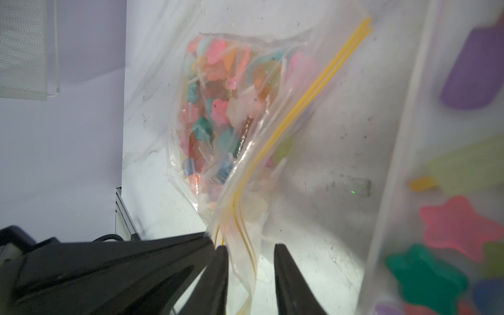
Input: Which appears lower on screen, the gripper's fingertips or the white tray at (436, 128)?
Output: the gripper's fingertips
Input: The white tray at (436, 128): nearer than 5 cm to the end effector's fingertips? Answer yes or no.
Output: no
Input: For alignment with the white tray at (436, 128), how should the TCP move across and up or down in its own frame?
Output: right by 7.9 cm and up by 6.3 cm
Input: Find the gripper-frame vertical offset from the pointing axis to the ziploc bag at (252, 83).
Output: up by 7.2 cm
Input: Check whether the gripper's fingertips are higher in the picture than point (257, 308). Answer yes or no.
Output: yes
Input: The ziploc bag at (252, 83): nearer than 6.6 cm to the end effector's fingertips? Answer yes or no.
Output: no
